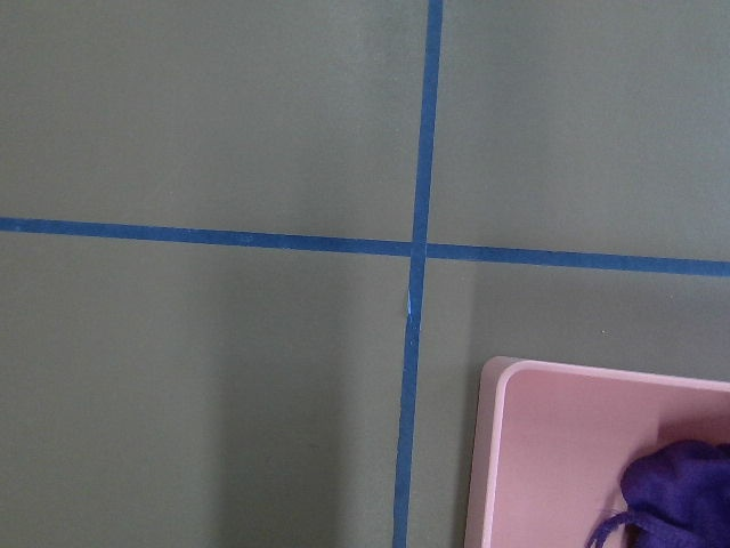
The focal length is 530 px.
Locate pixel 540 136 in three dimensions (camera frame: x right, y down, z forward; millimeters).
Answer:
(119, -93, 360)

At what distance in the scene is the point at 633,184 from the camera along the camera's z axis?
0.355 metres

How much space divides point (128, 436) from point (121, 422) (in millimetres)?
11

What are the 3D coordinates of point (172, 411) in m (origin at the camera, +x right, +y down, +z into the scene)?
(-0.136, 0.098, 0.370)

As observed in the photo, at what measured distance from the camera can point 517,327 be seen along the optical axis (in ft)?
1.170

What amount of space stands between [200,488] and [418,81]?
320mm

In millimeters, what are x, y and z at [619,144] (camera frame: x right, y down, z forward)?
(171, -86, 357)

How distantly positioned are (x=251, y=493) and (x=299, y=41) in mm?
318

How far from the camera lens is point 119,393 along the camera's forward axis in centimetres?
37.3

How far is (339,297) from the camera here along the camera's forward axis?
0.365m

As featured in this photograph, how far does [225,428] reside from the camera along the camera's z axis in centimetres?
36.7

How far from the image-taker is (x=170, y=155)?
1.235 ft

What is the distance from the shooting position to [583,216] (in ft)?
1.170

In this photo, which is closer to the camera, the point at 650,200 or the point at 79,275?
the point at 650,200

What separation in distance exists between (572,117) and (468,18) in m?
0.099

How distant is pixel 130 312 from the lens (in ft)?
1.228

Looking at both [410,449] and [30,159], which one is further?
[30,159]

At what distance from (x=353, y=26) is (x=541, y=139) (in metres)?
0.153

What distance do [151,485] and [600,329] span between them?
1.074 feet

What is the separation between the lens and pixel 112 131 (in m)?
0.380
